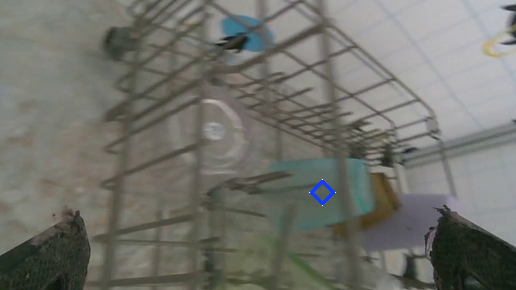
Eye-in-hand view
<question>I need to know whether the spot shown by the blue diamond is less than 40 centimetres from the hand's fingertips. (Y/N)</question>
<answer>Y.</answer>
